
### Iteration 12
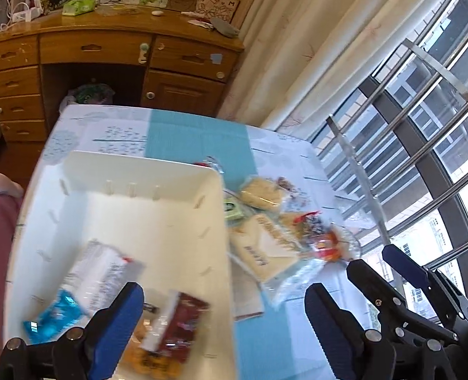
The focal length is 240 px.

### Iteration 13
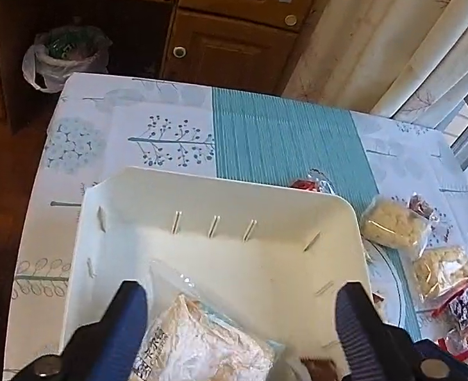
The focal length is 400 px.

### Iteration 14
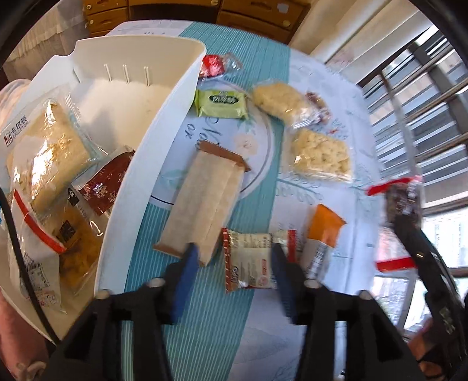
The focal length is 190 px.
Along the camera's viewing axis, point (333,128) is 27.3 cm out.
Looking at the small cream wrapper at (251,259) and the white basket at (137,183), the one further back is the small cream wrapper.
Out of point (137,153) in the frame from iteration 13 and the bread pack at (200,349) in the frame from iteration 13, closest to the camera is the bread pack at (200,349) in the frame from iteration 13.
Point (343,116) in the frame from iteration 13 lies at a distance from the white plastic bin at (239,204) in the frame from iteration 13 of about 31.5 cm.
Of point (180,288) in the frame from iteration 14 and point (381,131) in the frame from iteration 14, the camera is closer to point (180,288) in the frame from iteration 14.
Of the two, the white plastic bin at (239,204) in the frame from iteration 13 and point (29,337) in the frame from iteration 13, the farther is the white plastic bin at (239,204) in the frame from iteration 13.
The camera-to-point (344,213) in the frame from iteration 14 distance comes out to 23.6 cm.
